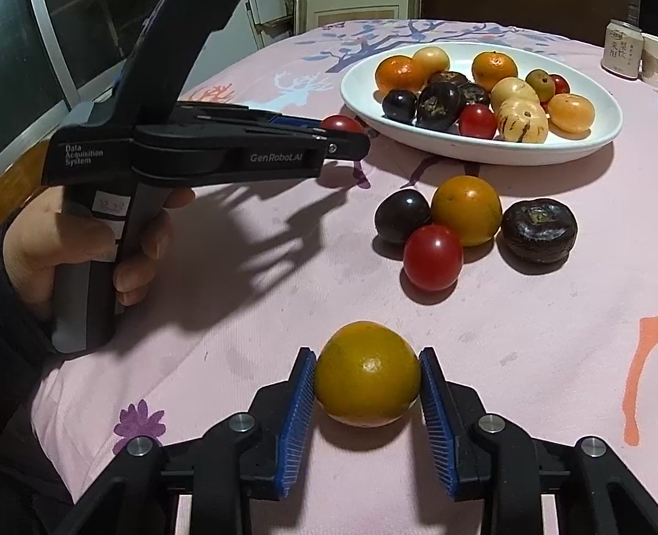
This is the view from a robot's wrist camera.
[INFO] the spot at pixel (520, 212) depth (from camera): 6.4 inches
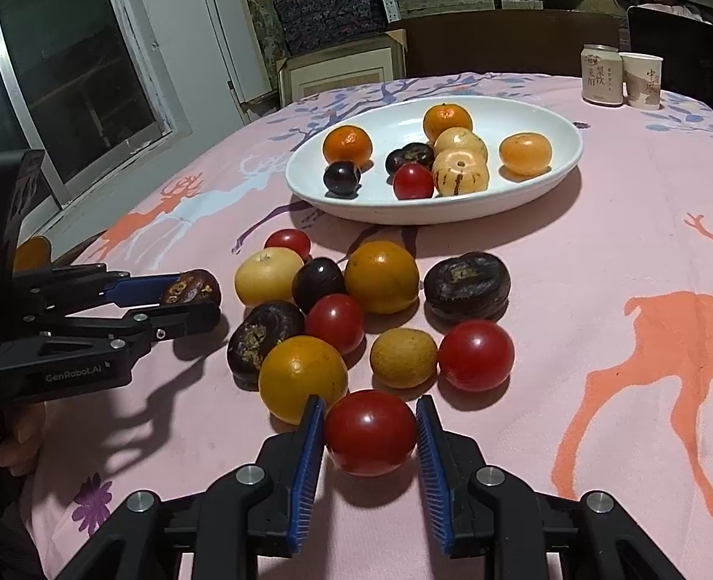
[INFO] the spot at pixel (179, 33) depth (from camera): 45.4 inches
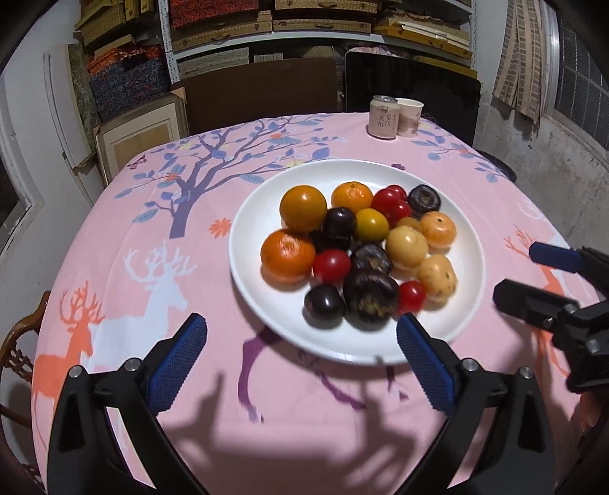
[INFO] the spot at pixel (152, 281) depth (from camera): 8.6 inches
